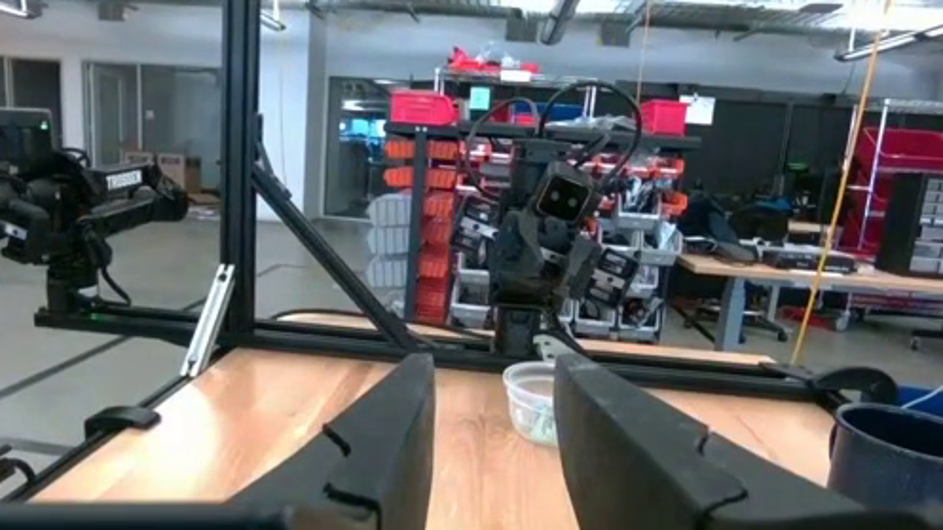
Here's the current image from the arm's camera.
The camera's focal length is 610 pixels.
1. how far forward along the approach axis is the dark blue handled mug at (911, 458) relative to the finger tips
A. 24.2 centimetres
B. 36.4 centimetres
A
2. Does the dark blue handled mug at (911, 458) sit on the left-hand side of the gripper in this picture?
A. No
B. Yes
A
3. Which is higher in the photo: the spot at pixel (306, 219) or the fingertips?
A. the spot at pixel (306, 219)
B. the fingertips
A
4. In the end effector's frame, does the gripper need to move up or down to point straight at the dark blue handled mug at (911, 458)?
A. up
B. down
B
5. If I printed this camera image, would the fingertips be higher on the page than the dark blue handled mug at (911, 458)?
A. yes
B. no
A
